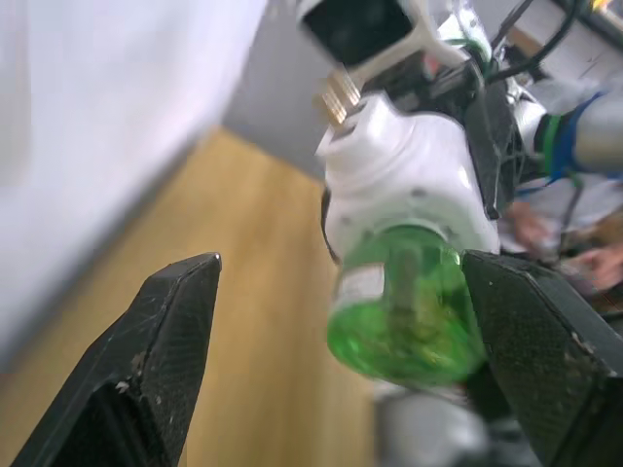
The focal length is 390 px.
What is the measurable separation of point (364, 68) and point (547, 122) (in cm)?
19.7

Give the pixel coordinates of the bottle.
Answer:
[407,312]

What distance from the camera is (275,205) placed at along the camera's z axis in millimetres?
540

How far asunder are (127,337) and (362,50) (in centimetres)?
15.3

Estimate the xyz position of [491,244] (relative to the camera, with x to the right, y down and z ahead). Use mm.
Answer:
(59, 5, 124)

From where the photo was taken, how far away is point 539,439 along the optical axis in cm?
7.0

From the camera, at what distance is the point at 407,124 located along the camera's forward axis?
12.6 centimetres

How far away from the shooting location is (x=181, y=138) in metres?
0.473

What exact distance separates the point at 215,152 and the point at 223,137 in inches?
1.90

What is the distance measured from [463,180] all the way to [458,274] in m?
0.033

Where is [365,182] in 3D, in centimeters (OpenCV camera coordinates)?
(1.8, -1.5, 12.3)

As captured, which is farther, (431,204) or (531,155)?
(531,155)

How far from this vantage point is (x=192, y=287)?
80mm

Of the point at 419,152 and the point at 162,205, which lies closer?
the point at 419,152

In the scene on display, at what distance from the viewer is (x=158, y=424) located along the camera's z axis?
0.063 meters

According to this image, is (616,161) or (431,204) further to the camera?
(616,161)

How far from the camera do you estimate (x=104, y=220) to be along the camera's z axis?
1.152ft

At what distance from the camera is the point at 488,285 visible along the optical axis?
8.9cm
